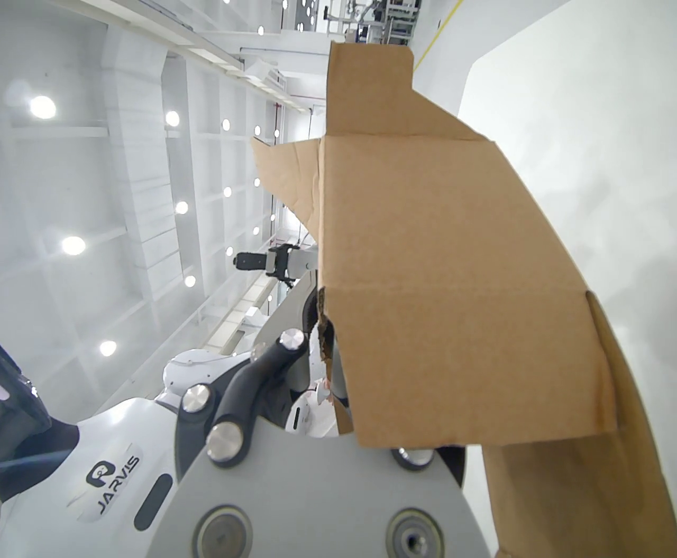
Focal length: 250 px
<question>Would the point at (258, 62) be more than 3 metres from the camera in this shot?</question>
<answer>Yes.</answer>
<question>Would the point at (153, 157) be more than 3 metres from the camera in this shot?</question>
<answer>Yes.</answer>
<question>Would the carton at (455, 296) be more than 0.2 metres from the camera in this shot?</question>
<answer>No.</answer>
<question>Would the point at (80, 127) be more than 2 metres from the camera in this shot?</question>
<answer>Yes.</answer>
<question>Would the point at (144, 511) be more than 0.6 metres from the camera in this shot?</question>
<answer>No.</answer>
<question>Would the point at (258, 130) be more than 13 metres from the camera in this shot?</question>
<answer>No.</answer>
